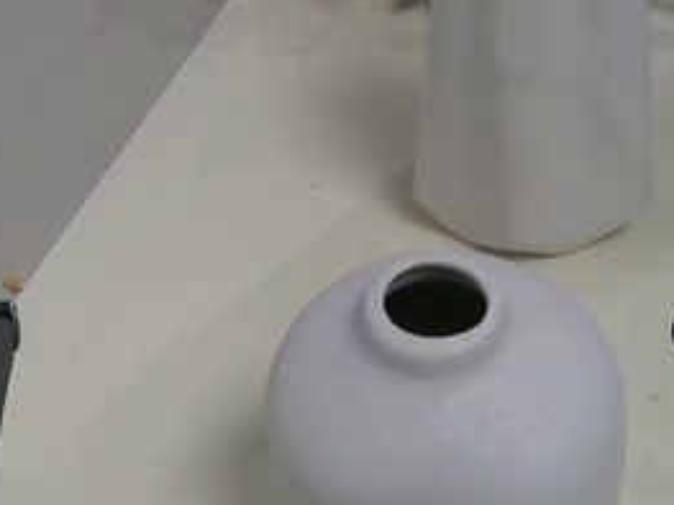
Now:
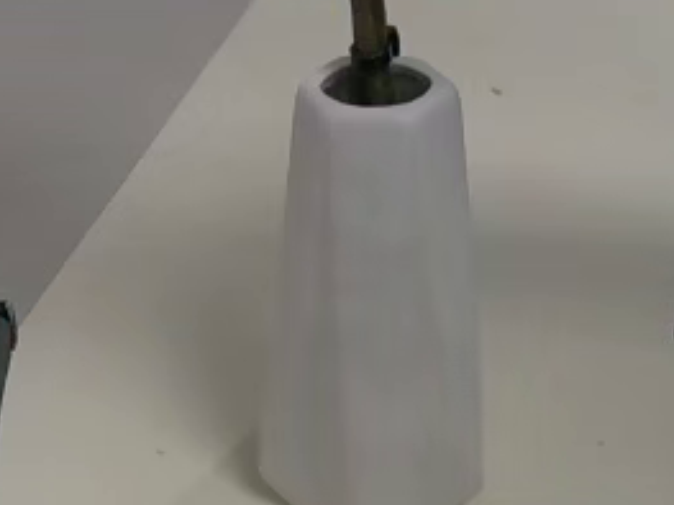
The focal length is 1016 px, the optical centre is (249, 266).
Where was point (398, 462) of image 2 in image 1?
[559, 172]
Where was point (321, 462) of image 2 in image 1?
[478, 174]
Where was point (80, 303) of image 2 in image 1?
[231, 52]
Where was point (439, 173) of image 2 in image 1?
out of view
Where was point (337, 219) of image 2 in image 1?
out of view
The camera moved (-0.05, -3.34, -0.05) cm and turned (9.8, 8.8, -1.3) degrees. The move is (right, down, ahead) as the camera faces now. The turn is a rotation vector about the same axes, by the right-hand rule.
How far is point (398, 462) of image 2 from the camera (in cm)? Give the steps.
Match in image 1: (559, 172)
Lens distortion: small
With the camera's turn undone = (559, 172) rotated by (-9.8, -8.8, 1.3) degrees = (394, 352)
Disparity in y = 352 - 462 = -110 px
Pixels from centre = 352 - 266 = 86 px
Depth = (focal length * move down - pixels from centre * move ahead) / disparity = (1016 * (-3.34) - 86 * (-0.05)) / (-110) = (-3393.44 - (-4.3)) / (-110) = -3389.14 / (-110) = 30.8 cm
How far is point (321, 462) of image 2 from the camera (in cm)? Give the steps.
Match in image 1: (478, 174)
Lens distortion: small
With the camera's turn undone = (478, 174) rotated by (-9.8, -8.8, 1.3) degrees = (318, 352)
Disparity in y = 352 - 462 = -110 px
Pixels from centre = 352 - 266 = 86 px
Depth = (focal length * move down - pixels from centre * move ahead) / disparity = (1016 * (-3.34) - 86 * (-0.05)) / (-110) = (-3393.44 - (-4.3)) / (-110) = -3389.14 / (-110) = 30.8 cm
